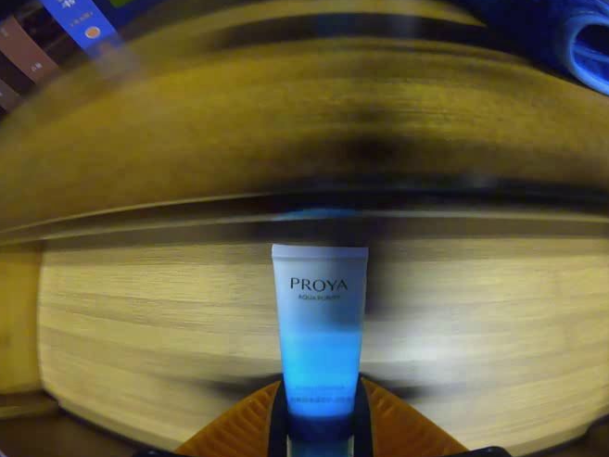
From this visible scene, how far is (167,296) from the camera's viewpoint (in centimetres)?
15.1

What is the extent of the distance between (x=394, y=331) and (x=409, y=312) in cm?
1.2

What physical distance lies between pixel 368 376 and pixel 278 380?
4.4 cm

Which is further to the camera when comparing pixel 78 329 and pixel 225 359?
pixel 78 329

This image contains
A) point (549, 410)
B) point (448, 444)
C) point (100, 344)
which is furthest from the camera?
point (100, 344)

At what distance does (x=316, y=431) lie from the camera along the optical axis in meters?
0.102

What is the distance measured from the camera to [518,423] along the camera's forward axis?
0.331ft

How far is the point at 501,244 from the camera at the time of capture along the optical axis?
0.127 metres

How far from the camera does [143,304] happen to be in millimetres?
154

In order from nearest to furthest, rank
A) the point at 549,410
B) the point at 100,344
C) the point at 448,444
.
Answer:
the point at 448,444
the point at 549,410
the point at 100,344

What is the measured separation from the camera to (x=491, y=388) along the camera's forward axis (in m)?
0.111

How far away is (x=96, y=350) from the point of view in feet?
0.505

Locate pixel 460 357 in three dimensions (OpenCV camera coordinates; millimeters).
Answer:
(74, 69, 119)

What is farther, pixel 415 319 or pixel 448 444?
pixel 415 319

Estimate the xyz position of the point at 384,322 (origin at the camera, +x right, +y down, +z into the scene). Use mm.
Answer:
(36, 48, 127)

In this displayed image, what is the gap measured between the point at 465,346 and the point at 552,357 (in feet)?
0.195

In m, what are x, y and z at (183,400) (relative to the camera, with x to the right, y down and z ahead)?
(-0.072, 0.108, 0.135)

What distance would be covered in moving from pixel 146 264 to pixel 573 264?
24.3 cm

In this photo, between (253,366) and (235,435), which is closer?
(235,435)

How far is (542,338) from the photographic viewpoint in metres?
0.113

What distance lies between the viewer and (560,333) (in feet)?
0.365

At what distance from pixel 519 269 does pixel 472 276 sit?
2.9 cm

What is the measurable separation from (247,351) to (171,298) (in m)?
0.053
